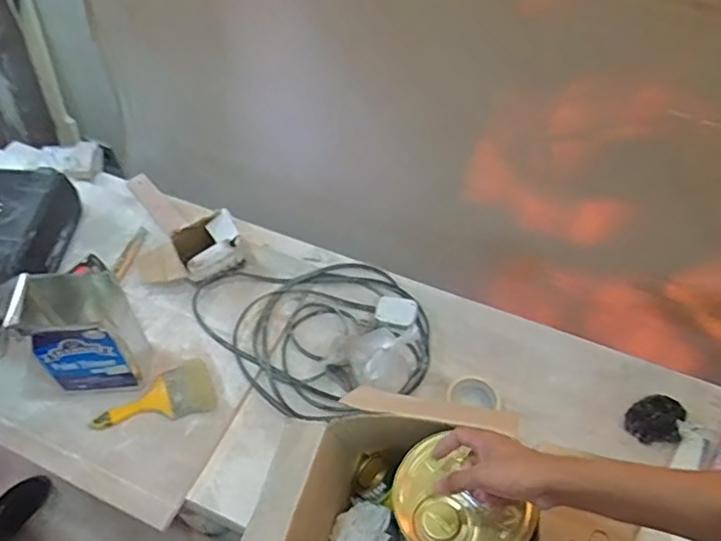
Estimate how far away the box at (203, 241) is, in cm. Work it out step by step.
Edge pixels: (180, 262), (240, 233)
Physical size: about 14.8 cm
Size in the image = sqrt((240 - 180)^2 + (262 - 233)^2) = 67 px
Focal length: about 610 px
Depth = focal length * physical size / size in the image = 610 * 14.8 / 67 = 134.7 cm
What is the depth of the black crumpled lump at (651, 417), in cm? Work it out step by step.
Edge pixels: (623, 419), (686, 419)
Physical size: about 12.0 cm
Size in the image = 686 - 623 = 63 px
Depth = focal length * physical size / size in the image = 610 * 12.0 / 63 = 116.2 cm
